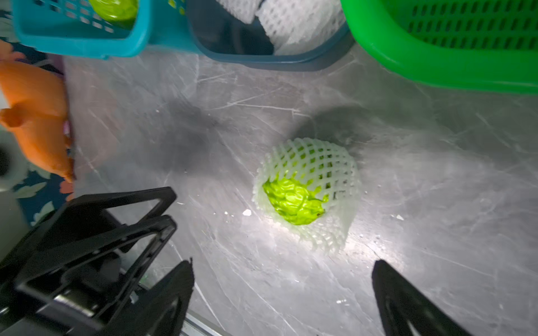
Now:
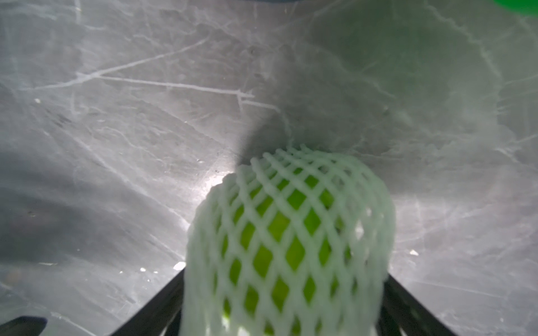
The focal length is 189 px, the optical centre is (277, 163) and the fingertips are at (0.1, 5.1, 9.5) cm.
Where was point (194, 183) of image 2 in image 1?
[264, 156]
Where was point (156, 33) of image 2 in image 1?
[262, 86]
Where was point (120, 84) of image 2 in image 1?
[243, 107]
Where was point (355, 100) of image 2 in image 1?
[349, 112]
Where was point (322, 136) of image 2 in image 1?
[332, 130]
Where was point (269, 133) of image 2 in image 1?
[305, 129]
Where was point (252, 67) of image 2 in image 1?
[300, 97]
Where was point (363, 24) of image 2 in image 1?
[351, 77]
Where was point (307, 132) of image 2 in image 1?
[325, 129]
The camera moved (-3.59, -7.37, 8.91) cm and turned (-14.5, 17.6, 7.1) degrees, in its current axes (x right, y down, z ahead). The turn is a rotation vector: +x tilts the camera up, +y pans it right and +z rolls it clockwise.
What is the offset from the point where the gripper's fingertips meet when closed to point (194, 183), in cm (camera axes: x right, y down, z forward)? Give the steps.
Match in image 1: (264, 156)
Lens distortion: small
Without the rotation = (264, 156) rotated by (14.5, -17.6, -7.1) degrees = (196, 110)
Parallax in y = 110 − 183 = -73 px
Pixels from centre = 110 − 163 = -53 px
Depth = (focal length × move down − pixels from centre × move ahead) ÷ parallax = (189 × (-7.37) − (-53) × 8.91) ÷ (-73) = (-1392.93 − (-472.23)) ÷ (-73) = -920.7 ÷ (-73) = 12.6 cm
Right of the camera = (x − centre x) × depth ÷ focal length = (194 − 277) × 12.6 ÷ 189 = -5.5 cm
Down from the camera = (y − centre y) × depth ÷ focal length = (183 − 163) × 12.6 ÷ 189 = 1.3 cm
From the fingertips = (right, down, depth) − fingertips = (-5.5, 1.3, 12.6) − (0.1, 5.1, 9.5) = (-5.6, -3.8, 3.1) cm
Between the fingers? no
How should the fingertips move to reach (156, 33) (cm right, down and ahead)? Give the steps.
Match in image 1: (262, 86)
Lens distortion: small, but non-square pixels can throw off triangulation
Estimated depth ≈ 9.7 cm
Right of the camera ≈ -6.2 cm
Down from the camera ≈ -6.3 cm
From the fingertips = (right, down, depth) − fingertips = (-6.2, -6.3, 9.7) − (0.1, 5.1, 9.5) = (-6.3, -11.4, 0.2) cm
Between the fingers? no
